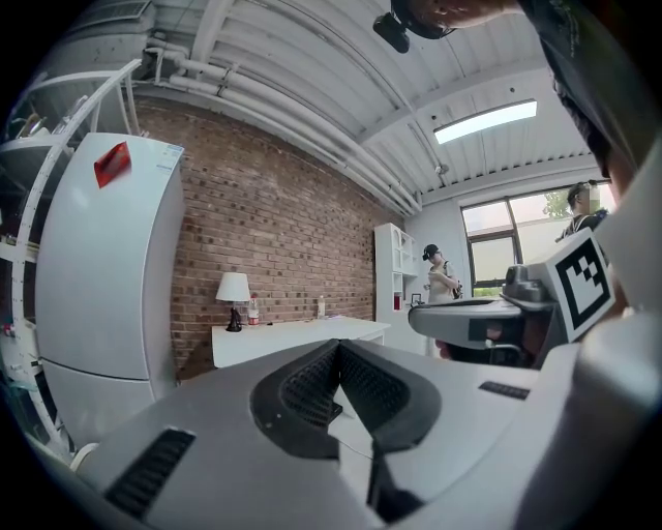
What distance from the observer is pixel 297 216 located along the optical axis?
1382 mm

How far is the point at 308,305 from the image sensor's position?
53.81 inches

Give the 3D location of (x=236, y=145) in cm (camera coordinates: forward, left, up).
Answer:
(102.1, 80.5, 99.2)

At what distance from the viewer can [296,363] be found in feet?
0.235

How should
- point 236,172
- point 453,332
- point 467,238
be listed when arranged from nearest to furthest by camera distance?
point 453,332 → point 236,172 → point 467,238

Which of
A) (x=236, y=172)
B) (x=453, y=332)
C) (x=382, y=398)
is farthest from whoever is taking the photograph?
(x=236, y=172)

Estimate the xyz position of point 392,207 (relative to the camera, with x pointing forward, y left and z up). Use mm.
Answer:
(2710, -1136, 1017)

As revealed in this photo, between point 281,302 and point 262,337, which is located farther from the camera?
point 281,302

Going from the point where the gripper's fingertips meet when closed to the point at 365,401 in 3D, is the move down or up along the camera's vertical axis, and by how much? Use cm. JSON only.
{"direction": "down", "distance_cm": 2.6}

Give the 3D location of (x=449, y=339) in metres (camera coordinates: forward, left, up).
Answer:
(0.112, -0.105, -0.069)

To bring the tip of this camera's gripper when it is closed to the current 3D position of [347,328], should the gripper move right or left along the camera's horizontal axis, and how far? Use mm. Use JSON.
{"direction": "right", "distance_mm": 104}

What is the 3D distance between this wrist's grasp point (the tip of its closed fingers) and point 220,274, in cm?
111.3

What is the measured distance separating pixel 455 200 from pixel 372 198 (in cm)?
164.4

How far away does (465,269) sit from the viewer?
215.5 centimetres

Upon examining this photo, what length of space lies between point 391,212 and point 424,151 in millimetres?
1179

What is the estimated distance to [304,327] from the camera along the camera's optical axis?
1071 mm

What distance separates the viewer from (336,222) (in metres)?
1.714

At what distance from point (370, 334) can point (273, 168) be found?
161.0 centimetres

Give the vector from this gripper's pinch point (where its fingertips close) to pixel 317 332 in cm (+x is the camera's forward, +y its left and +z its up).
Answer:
(83.6, 9.9, -39.8)

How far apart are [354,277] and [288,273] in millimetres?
832

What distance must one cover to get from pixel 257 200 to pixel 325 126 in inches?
36.87

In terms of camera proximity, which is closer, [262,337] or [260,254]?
[262,337]

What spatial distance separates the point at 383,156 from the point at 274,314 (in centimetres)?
238.4

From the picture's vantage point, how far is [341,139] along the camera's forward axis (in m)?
1.322

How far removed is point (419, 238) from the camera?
2777 millimetres

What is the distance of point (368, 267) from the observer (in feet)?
6.645

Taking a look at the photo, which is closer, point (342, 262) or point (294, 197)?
point (294, 197)
